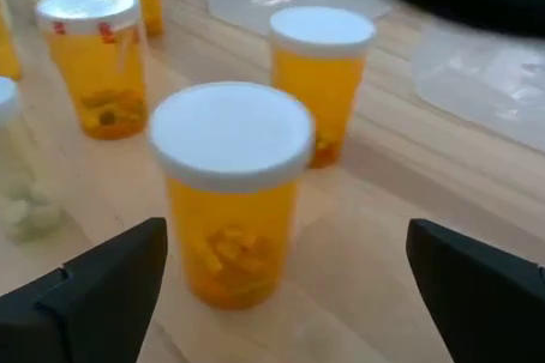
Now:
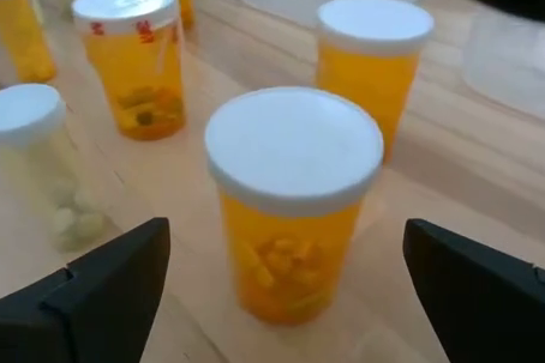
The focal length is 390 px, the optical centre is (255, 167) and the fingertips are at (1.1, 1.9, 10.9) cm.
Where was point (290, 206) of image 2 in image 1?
[228, 183]
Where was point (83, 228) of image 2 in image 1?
[38, 219]
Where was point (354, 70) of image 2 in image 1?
[303, 72]
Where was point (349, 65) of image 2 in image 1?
[298, 67]
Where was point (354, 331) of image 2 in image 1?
[298, 315]
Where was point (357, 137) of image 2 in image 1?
[288, 122]
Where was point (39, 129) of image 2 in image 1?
out of view
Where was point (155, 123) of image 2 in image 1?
[117, 124]
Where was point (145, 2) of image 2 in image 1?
[108, 6]
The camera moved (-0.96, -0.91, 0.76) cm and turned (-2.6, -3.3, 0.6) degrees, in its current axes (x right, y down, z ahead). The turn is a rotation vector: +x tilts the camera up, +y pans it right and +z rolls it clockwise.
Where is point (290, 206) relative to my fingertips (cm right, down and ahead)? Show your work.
Same point in image 1: (228, 183)
Lens distortion: small
Corrected for the turn = (228, 183) rotated by (2.6, 3.3, -0.6) degrees = (251, 165)
Shift in y = 165 - 206 = -41 px
Pixels from centre = 165 - 167 = -2 px
Depth = (focal length × move down - pixels from centre × move ahead) / shift = (390 × (-0.91) - (-2) × 0.76) / (-41) = (-354.9 - (-1.52)) / (-41) = -353.38 / (-41) = 8.6 cm
Right of the camera = (x - centre x) × depth / focal length = (290 - 255) × 8.6 / 390 = 0.8 cm
Down from the camera = (y - centre y) × depth / focal length = (206 - 167) × 8.6 / 390 = 0.9 cm
From the fingertips = (right, down, depth) - fingertips = (0.8, 0.9, 8.6) - (1.1, 1.9, 10.9) = (-0.3, -1.0, -2.3) cm
Is that point where the fingertips would close? maybe
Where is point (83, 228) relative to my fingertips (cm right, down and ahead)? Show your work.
Same point in image 1: (38, 219)
Lens distortion: small
Corrected for the turn = (38, 219) rotated by (2.6, 3.3, -0.6) degrees = (68, 202)
Shift in y = 202 - 228 = -26 px
Pixels from centre = 202 - 167 = 35 px
Depth = (focal length × move down - pixels from centre × move ahead) / shift = (390 × (-0.91) - 35 × 0.76) / (-26) = (-354.9 - 26.6) / (-26) = -381.5 / (-26) = 14.7 cm
Right of the camera = (x - centre x) × depth / focal length = (83 - 255) × 14.7 / 390 = -6.5 cm
Down from the camera = (y - centre y) × depth / focal length = (228 - 167) × 14.7 / 390 = 2.3 cm
From the fingertips = (right, down, depth) - fingertips = (-6.5, 2.3, 14.7) - (1.1, 1.9, 10.9) = (-7.6, 0.4, 3.8) cm
Is that point where the fingertips would close? no
